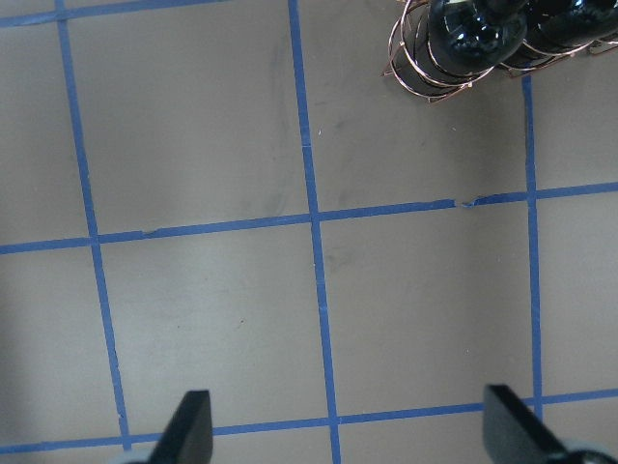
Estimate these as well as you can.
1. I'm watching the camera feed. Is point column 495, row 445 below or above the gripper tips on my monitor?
Point column 495, row 445 appears below the gripper tips in the frame.
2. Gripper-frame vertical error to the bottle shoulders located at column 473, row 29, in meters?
For the arm to point straight at the bottle shoulders located at column 473, row 29, its up/down shift in the gripper's frame is 0.182 meters up.
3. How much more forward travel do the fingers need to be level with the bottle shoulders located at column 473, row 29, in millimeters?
159 millimeters along the approach axis.
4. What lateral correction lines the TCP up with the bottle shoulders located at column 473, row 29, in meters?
Roughly 0.098 meters right for the bottle shoulders located at column 473, row 29.
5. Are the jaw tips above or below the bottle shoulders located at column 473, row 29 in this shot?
The jaw tips appear below the bottle shoulders located at column 473, row 29 in the shot.
